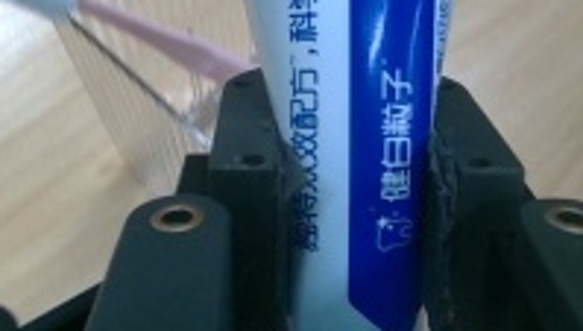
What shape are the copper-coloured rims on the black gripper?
They are round rings.
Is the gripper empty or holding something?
Holding something
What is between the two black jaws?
A toothpaste tube
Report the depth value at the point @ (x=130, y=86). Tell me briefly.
Maybe 7.6 inches.
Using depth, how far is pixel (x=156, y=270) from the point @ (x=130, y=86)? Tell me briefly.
About 5.4 inches, straight-line.
